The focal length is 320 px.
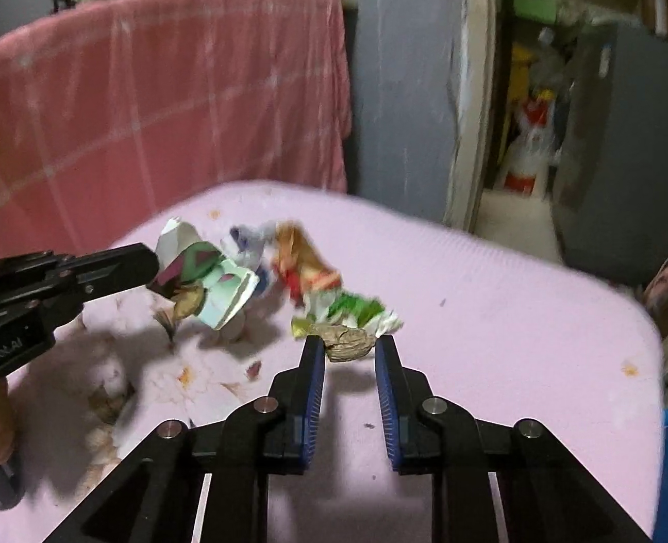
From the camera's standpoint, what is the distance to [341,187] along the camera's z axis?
604mm

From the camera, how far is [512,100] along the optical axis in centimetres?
109.7

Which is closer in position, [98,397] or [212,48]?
[98,397]

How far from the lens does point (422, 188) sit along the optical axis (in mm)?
641

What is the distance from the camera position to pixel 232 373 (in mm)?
156

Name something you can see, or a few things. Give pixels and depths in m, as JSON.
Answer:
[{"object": "brown nutshell", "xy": [348, 344], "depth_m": 0.124}, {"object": "pink checked cloth", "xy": [167, 99], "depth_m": 0.265}]

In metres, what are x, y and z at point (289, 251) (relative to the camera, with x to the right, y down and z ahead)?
(-0.026, -0.012, 0.184)

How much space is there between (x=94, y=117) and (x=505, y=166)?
4.982 feet

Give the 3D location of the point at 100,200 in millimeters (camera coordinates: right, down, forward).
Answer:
(-235, -68, 248)

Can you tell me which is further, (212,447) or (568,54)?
(568,54)

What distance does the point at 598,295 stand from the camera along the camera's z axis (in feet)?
0.572

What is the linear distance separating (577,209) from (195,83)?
1.065m

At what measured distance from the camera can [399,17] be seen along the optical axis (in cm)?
43.3

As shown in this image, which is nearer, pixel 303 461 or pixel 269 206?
pixel 303 461

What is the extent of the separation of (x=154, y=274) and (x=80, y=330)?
0.360 ft

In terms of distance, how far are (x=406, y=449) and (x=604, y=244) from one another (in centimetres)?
111.0

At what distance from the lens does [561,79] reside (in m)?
0.935

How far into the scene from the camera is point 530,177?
1214 millimetres
